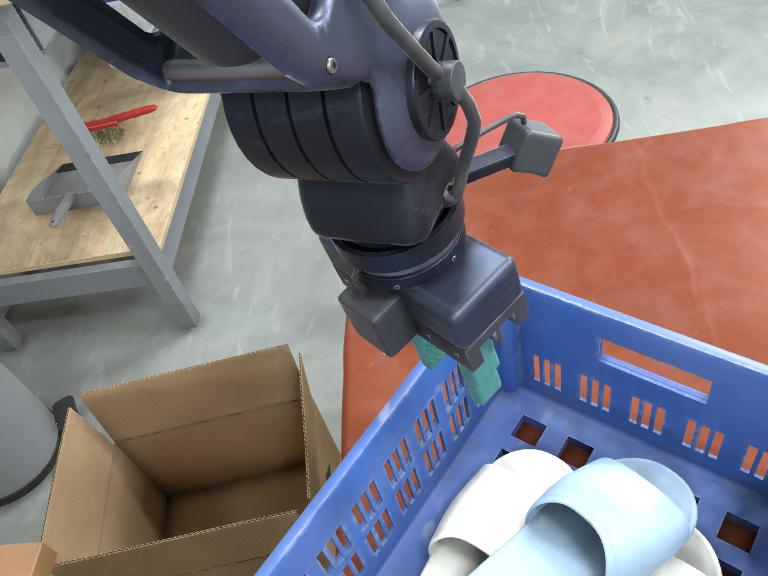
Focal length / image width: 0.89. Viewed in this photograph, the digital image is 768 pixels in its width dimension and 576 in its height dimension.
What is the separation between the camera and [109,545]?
3.776ft

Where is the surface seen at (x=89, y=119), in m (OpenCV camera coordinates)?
(-0.887, -0.507, 2.060)

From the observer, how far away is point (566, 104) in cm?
132.8

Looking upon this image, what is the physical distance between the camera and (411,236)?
12.02 inches

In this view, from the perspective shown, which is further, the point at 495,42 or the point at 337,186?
the point at 495,42

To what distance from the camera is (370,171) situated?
0.876 feet

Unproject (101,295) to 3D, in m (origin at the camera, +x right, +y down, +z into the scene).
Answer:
(-0.780, 0.021, 1.888)

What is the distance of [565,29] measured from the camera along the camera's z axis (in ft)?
7.711

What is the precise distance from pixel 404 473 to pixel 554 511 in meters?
0.126

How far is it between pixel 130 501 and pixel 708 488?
1025 mm

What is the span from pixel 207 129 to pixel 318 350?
32.30 inches

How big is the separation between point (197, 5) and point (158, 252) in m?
1.457

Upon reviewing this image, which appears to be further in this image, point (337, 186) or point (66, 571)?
point (66, 571)

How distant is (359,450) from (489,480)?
149 millimetres

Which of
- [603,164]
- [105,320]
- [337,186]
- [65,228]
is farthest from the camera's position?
[105,320]

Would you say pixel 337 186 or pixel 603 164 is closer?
pixel 337 186

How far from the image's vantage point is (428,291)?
33.9 centimetres

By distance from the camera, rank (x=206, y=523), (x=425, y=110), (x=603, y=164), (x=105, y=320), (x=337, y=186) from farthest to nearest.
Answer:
(x=105, y=320) > (x=206, y=523) > (x=603, y=164) > (x=337, y=186) > (x=425, y=110)

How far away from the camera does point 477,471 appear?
64.6 cm

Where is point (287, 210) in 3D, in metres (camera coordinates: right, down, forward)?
(-0.279, -0.224, 1.981)

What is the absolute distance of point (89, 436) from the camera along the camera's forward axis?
1.183m

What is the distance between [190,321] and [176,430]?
507 millimetres

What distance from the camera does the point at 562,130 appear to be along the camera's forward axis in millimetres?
1276
